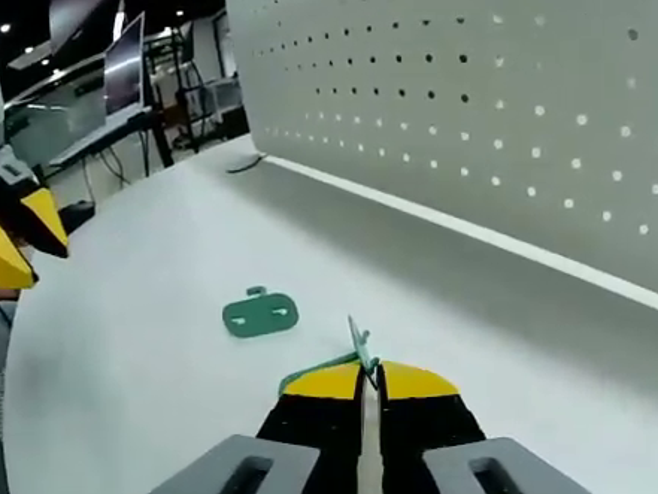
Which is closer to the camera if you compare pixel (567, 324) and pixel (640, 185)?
pixel (640, 185)

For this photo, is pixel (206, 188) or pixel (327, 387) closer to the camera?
pixel (327, 387)

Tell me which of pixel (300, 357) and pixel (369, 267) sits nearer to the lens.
pixel (300, 357)

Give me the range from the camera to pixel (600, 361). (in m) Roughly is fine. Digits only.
0.11

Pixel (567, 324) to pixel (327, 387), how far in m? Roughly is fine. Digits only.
0.14

